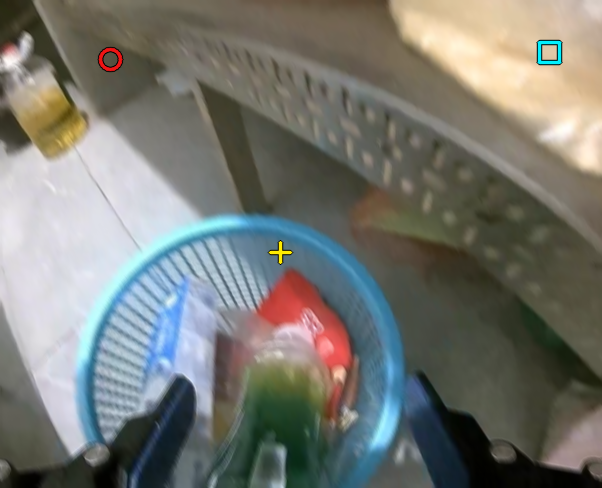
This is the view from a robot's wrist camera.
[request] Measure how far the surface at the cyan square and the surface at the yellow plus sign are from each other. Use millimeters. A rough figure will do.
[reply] 289 millimeters
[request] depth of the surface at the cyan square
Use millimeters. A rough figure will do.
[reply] 115 millimeters
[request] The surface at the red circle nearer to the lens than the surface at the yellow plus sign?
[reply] Nope
